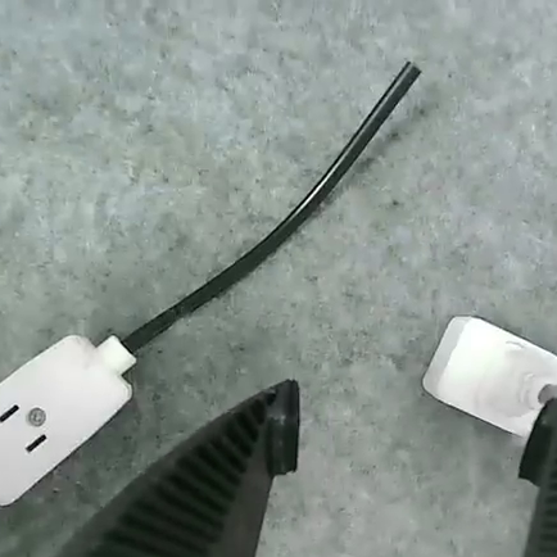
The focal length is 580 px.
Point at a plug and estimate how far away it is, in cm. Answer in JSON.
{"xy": [12, 437], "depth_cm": 17.1}
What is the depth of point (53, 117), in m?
0.19
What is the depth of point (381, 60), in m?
0.20
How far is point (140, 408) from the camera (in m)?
0.20
